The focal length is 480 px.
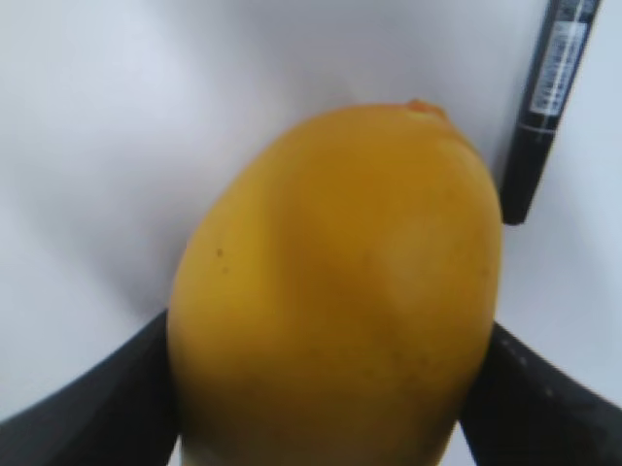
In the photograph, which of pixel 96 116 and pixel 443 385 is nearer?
pixel 443 385

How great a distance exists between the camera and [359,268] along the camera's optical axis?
7.7 centimetres

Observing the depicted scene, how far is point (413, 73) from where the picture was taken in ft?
0.392

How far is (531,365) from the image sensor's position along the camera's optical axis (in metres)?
0.089

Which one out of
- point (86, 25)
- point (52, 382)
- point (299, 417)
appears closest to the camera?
point (299, 417)

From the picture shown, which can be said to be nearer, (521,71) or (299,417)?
(299,417)

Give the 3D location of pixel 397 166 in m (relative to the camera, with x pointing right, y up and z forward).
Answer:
(0.015, 0.009, 0.082)

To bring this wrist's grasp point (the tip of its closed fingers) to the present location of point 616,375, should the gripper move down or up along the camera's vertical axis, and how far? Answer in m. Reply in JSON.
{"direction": "down", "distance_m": 0.022}

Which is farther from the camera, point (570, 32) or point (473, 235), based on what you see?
point (570, 32)

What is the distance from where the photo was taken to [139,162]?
121 millimetres

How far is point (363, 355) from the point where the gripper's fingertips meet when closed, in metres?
0.045

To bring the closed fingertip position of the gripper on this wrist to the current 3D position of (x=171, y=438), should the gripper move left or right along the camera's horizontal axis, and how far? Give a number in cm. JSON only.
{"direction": "left", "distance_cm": 3.3}

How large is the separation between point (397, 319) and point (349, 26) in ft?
0.233

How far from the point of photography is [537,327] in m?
0.159

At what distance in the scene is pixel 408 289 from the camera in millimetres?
79

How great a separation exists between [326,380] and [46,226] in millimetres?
89

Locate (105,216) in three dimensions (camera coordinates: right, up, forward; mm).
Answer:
(-54, 0, 126)

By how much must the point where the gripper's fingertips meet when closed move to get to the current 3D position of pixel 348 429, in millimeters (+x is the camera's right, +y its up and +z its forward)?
(3, 0, -40)

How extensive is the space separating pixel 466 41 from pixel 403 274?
0.069 meters

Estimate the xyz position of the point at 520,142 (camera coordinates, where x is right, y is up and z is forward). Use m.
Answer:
(0.054, 0.019, 0.124)

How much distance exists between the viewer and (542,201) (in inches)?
5.47

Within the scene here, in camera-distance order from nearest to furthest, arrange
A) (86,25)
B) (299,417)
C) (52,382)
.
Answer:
(299,417) < (86,25) < (52,382)

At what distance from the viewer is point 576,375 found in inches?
6.71

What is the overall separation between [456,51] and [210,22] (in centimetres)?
5.9

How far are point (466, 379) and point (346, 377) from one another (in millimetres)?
28

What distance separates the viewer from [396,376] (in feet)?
0.258

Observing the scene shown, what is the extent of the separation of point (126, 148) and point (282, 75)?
0.043 m
